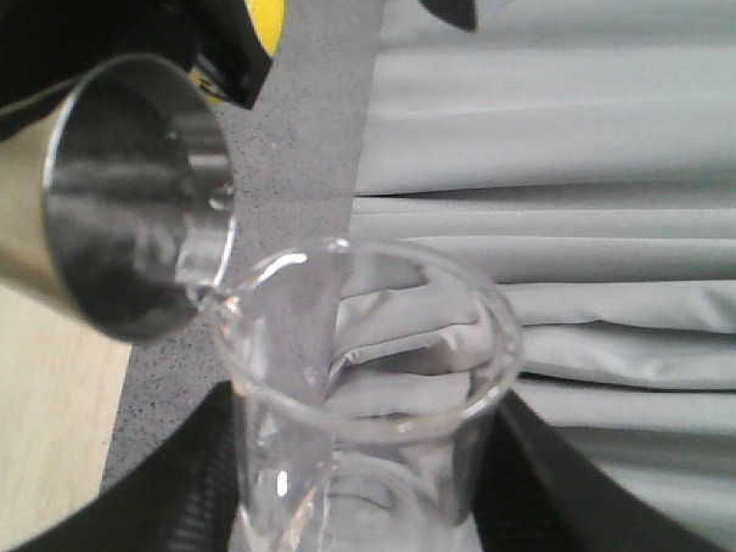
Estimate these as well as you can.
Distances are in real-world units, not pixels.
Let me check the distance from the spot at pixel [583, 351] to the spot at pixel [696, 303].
102 mm
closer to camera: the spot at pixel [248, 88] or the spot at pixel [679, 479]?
the spot at pixel [248, 88]
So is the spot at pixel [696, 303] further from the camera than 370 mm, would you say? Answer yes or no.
yes
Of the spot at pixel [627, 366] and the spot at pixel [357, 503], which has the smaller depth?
the spot at pixel [357, 503]
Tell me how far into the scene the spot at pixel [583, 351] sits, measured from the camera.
522 mm
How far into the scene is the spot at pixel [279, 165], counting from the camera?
480 mm
